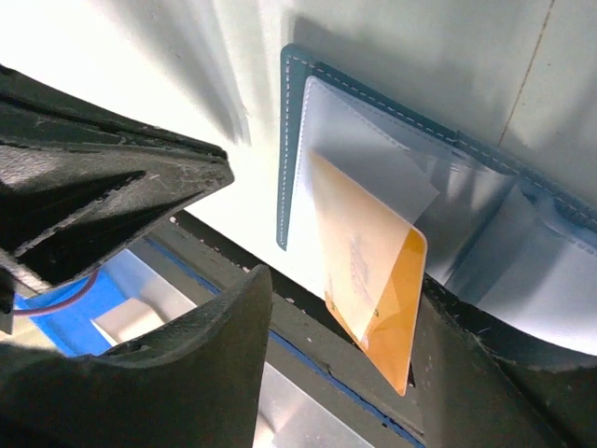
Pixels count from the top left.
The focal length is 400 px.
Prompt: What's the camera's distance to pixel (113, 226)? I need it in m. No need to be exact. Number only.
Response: 0.17

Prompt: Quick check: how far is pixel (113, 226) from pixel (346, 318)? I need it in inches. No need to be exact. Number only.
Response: 4

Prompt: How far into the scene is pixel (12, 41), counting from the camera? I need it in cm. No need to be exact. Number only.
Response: 31

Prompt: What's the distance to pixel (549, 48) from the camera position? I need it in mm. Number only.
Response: 75

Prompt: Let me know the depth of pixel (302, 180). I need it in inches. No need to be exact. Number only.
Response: 6

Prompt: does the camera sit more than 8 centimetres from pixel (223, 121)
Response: yep

